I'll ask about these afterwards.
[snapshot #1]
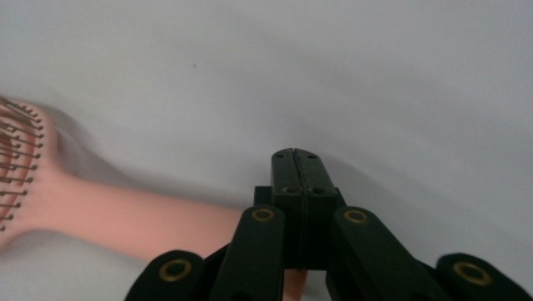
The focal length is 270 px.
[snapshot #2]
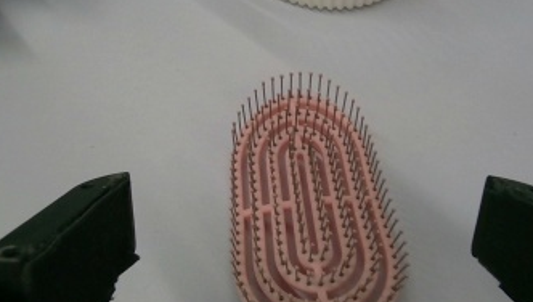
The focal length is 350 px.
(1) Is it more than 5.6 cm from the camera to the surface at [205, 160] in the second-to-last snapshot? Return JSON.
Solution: {"answer": true}
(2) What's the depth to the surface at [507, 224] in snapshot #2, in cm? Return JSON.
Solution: {"answer_cm": 7.8}
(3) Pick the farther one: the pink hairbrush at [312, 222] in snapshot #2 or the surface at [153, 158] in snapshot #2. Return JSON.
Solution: {"answer": "surface at [153, 158] in snapshot #2"}
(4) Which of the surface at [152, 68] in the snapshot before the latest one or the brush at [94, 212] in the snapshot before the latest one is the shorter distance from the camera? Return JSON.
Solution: {"answer": "brush at [94, 212] in the snapshot before the latest one"}
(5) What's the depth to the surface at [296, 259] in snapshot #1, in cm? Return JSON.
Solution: {"answer_cm": 7.9}
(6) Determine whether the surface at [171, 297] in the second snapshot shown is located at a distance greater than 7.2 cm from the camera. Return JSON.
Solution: {"answer": true}
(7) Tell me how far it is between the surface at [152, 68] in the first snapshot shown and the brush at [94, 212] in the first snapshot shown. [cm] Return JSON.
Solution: {"answer_cm": 7.6}
